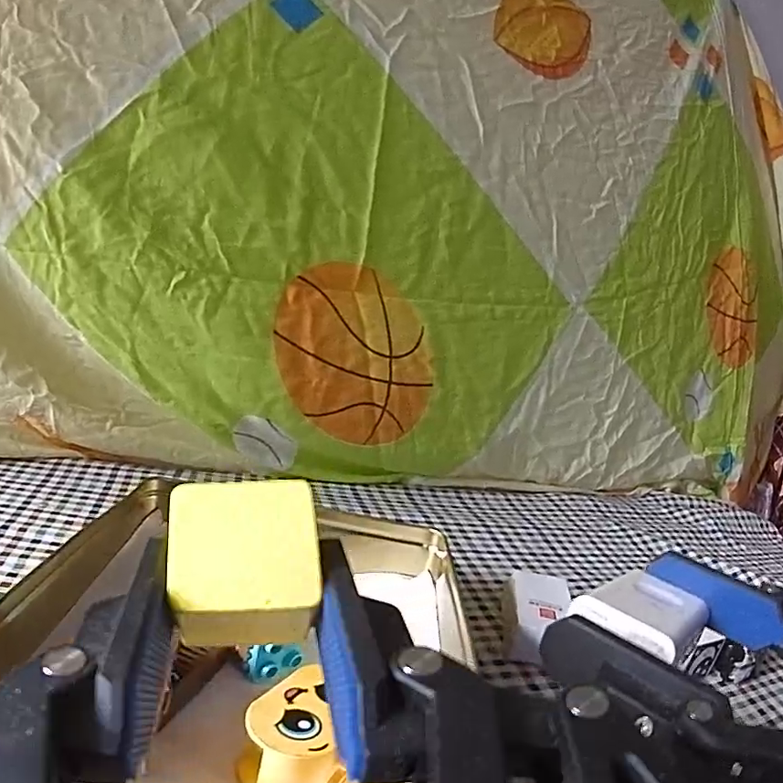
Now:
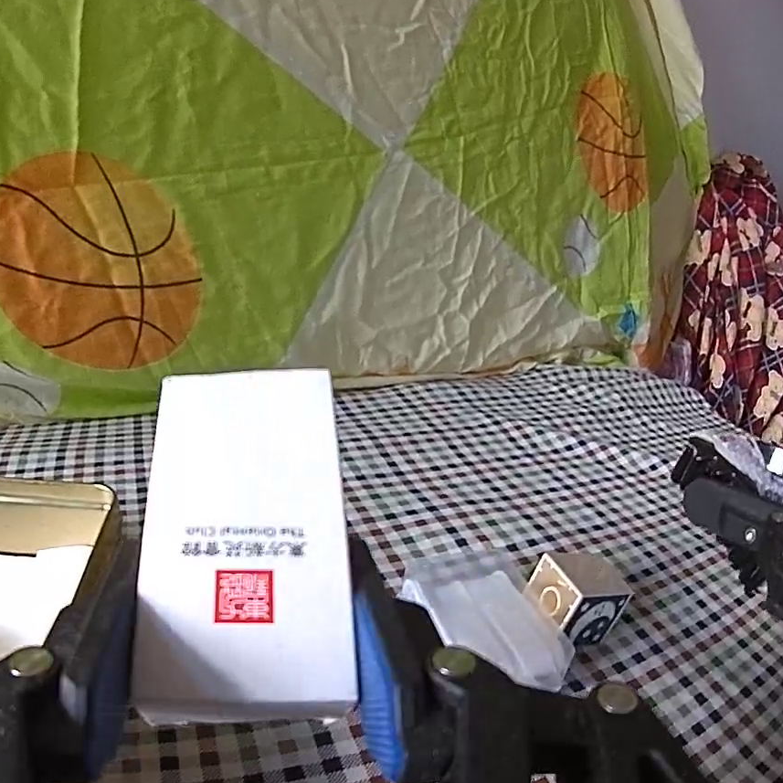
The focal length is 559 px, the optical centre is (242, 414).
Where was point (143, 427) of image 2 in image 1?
[361, 494]
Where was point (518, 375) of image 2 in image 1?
[637, 497]
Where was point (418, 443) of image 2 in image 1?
[568, 536]
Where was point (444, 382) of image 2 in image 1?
[583, 495]
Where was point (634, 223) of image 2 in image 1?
[741, 378]
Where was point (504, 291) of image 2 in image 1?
[637, 427]
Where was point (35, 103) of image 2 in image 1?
[336, 217]
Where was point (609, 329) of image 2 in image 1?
[710, 467]
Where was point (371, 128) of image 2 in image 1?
[565, 285]
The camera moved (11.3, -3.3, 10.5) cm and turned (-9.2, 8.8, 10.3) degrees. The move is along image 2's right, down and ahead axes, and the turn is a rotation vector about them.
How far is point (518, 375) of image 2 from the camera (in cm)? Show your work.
In image 1: (637, 497)
Lens distortion: too large to triangulate
Estimated depth ~ 51.5 cm
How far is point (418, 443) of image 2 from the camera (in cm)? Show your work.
In image 1: (568, 536)
Lens distortion: too large to triangulate
Estimated depth ~ 39.5 cm
